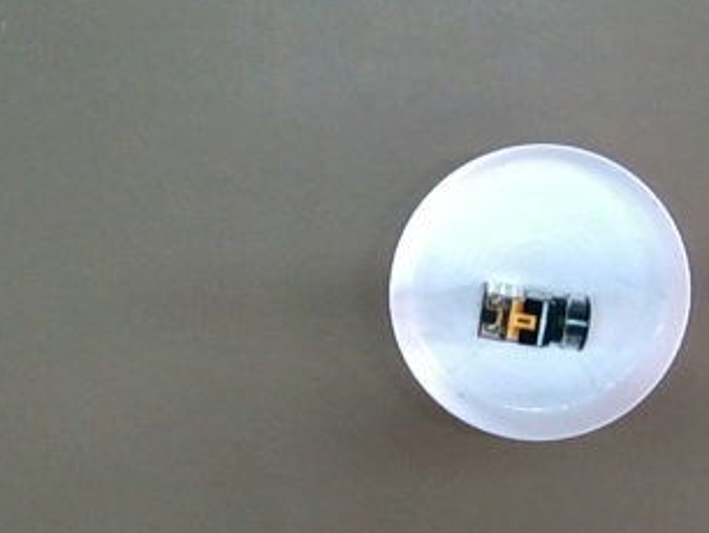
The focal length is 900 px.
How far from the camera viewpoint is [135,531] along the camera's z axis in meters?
0.617

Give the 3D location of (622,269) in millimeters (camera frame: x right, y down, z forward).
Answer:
(167, 2, 542)

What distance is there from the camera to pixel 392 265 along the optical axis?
1.796ft

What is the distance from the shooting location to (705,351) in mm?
546

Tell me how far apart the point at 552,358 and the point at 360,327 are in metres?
0.123

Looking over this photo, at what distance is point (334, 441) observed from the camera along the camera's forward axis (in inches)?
23.19

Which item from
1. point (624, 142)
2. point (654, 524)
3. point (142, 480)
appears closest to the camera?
point (624, 142)

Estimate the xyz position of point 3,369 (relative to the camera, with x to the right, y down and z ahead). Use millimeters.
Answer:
(-217, 65, 610)

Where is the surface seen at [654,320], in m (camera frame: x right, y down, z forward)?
(0.188, 0.034, 0.541)

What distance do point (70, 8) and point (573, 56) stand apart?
0.984ft

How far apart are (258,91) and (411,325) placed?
0.169 metres

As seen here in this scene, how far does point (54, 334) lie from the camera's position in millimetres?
601

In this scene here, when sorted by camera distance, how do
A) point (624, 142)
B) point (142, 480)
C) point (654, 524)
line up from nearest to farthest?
point (624, 142) → point (654, 524) → point (142, 480)

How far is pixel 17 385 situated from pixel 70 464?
60 mm

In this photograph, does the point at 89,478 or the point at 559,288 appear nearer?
the point at 559,288

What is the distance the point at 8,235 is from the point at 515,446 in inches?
13.49

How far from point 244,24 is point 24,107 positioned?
0.468ft

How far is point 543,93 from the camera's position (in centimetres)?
53.4

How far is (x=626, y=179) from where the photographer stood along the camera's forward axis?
521mm

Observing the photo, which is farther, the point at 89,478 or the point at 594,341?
the point at 89,478

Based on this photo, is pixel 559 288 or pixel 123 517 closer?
pixel 559 288

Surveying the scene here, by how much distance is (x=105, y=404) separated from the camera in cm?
60.5

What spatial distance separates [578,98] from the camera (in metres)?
0.532
